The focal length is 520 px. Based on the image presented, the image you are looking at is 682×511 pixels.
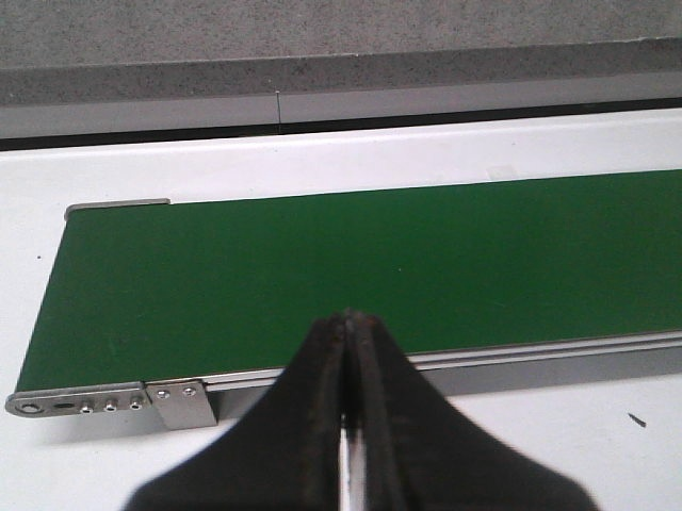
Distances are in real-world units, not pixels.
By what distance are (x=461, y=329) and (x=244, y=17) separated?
1.283 ft

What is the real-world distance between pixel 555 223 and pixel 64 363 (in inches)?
13.94

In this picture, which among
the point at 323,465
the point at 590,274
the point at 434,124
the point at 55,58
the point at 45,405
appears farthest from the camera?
the point at 434,124

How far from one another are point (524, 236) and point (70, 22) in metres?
0.478

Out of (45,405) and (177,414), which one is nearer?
(45,405)

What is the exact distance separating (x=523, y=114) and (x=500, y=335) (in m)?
0.343

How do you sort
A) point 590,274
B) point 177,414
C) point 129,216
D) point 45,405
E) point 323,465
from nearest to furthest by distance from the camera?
point 323,465, point 45,405, point 177,414, point 590,274, point 129,216

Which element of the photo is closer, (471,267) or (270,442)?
(270,442)

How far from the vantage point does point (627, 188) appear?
428mm

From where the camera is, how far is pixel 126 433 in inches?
14.22

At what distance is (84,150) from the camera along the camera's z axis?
21.44 inches

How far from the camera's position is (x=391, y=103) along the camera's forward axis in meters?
0.562

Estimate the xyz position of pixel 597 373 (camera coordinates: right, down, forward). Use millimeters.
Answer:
(193, 107, 398)

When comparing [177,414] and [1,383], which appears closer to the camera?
[177,414]

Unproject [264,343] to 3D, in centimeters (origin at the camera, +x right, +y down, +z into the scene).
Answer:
(-4.9, 7.1, 33.3)

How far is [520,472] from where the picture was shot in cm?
6.3

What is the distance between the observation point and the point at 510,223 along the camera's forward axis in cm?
40.3

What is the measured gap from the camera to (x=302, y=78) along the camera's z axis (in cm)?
51.6

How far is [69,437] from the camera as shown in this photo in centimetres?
35.8

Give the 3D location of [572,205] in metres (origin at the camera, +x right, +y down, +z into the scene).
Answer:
(0.182, -0.021, 0.415)

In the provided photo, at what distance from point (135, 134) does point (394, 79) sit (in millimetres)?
279

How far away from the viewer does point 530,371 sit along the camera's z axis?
0.398 metres

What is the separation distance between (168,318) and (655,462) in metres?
0.340
